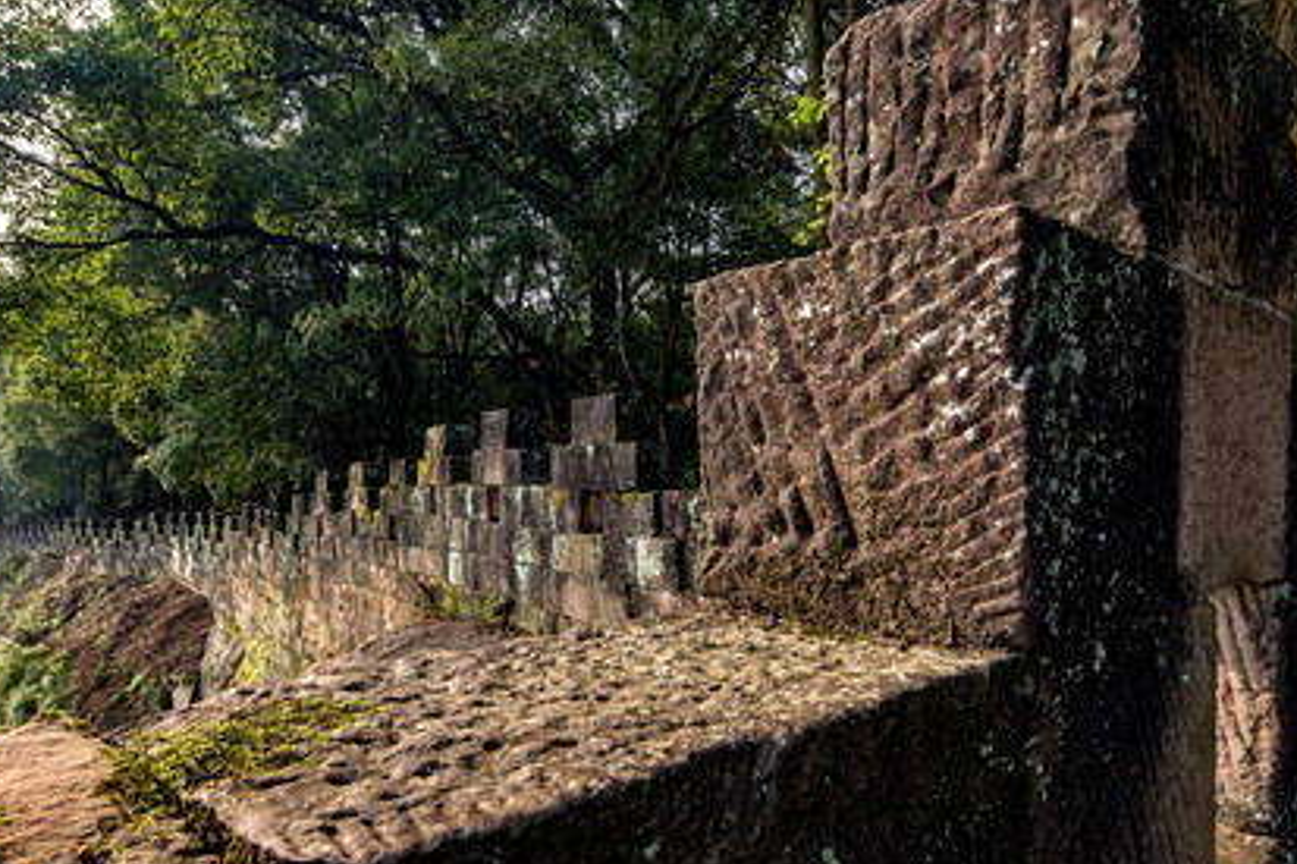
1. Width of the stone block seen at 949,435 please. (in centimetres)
40.0 cm
